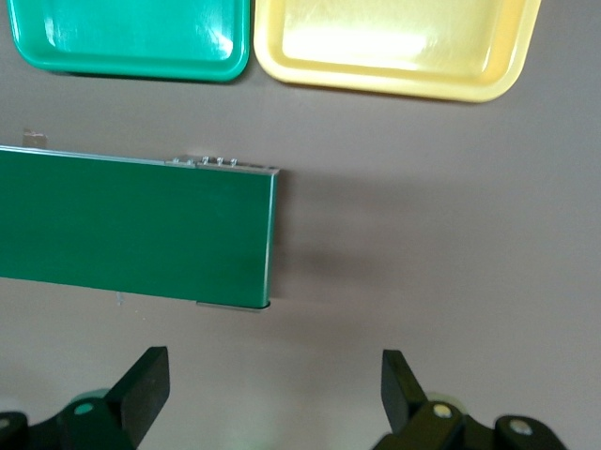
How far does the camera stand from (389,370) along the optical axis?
0.134 meters

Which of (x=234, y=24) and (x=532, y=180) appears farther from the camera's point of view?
(x=532, y=180)

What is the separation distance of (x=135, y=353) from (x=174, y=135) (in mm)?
322

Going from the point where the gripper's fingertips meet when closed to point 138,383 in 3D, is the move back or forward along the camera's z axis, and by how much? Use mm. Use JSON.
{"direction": "back", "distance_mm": 42}

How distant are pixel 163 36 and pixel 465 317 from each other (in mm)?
489

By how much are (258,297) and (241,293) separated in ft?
0.063

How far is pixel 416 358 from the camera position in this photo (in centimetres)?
48.7

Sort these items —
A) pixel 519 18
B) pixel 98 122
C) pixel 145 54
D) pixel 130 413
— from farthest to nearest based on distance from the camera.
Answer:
pixel 98 122 > pixel 145 54 > pixel 519 18 > pixel 130 413

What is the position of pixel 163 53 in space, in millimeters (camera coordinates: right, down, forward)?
(-153, -190, 396)

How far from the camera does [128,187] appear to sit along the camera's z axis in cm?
37.2

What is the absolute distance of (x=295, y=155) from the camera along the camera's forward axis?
41.9 cm

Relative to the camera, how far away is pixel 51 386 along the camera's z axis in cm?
55.4

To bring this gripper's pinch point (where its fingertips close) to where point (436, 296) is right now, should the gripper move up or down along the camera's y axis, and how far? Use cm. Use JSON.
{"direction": "down", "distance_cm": 2.9}

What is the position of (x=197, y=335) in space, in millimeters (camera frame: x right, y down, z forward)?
(-147, 152, 505)

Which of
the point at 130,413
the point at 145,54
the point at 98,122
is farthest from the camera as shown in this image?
the point at 98,122

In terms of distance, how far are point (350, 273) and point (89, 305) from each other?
36.5 cm

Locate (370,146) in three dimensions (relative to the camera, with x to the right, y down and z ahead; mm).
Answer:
(76, -90, 409)

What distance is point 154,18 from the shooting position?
0.386 meters

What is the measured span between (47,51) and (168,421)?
0.527m

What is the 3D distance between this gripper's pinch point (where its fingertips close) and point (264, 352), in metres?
0.362

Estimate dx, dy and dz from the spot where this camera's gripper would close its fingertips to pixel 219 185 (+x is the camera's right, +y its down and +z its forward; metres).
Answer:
(-0.073, -0.101, 0.202)

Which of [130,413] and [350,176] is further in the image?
[350,176]

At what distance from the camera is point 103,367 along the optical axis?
0.536 meters

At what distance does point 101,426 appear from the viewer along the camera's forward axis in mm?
98

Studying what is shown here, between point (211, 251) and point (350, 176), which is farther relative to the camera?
point (350, 176)

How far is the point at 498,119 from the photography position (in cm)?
38.9

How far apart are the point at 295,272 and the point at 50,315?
1.188 feet
